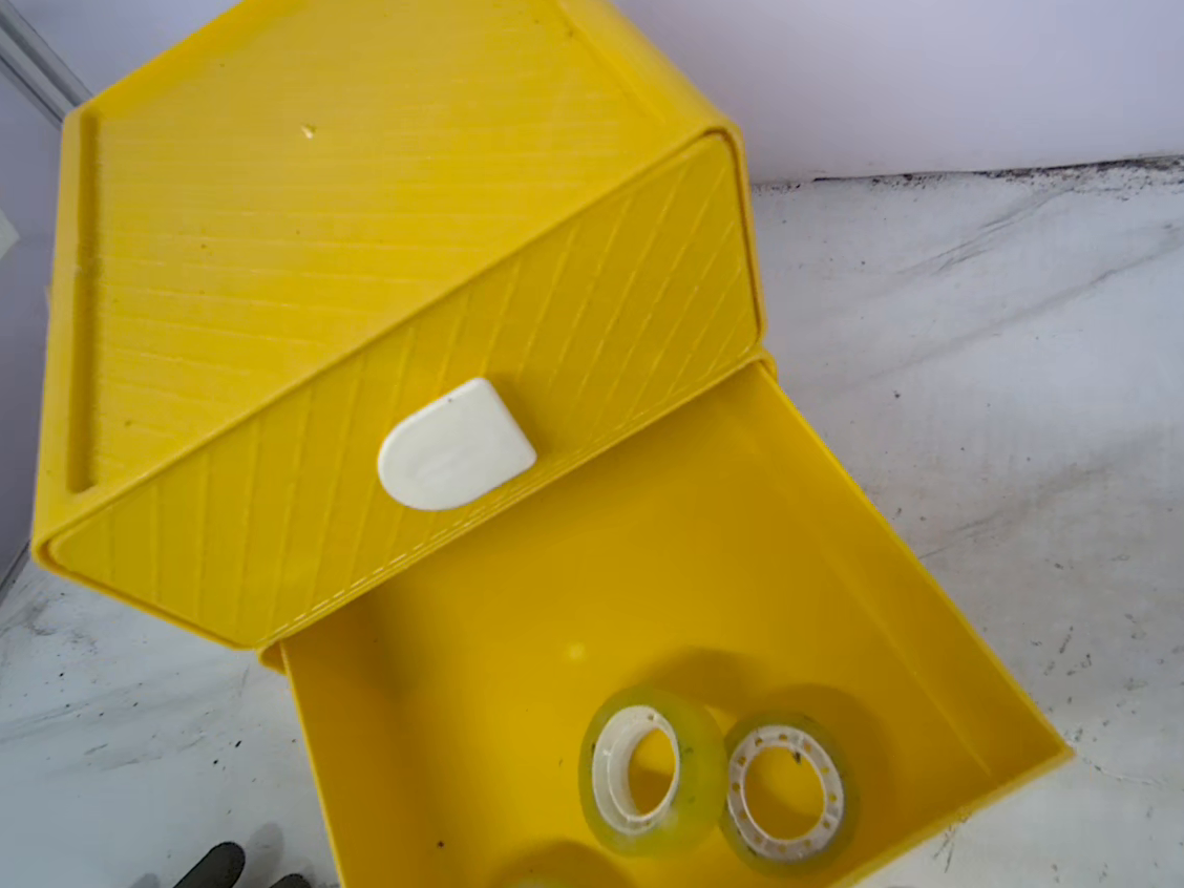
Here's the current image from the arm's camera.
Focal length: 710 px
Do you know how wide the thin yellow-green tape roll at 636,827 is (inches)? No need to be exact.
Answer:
2 inches
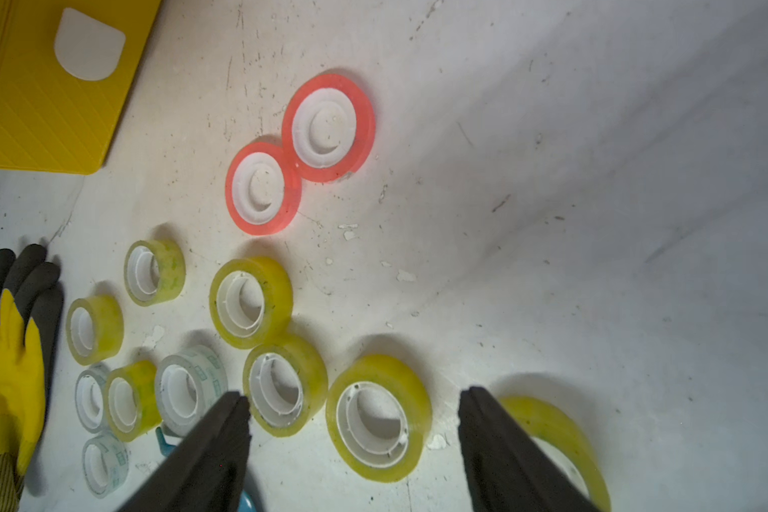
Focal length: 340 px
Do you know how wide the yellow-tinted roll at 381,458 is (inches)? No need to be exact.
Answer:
2 inches
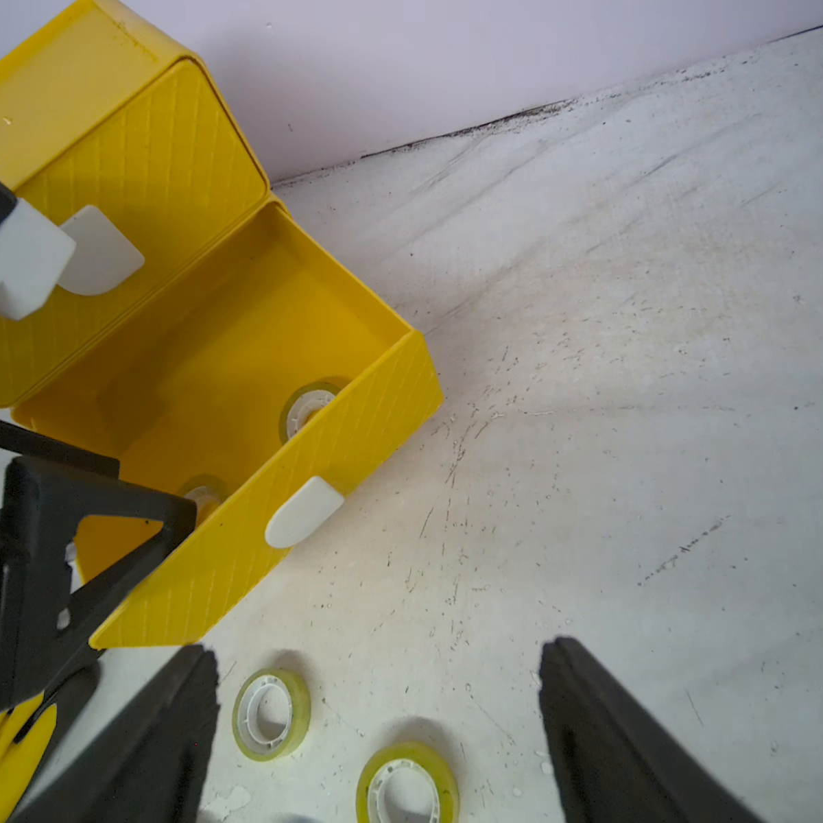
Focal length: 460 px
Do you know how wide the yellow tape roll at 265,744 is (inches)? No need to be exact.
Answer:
2 inches
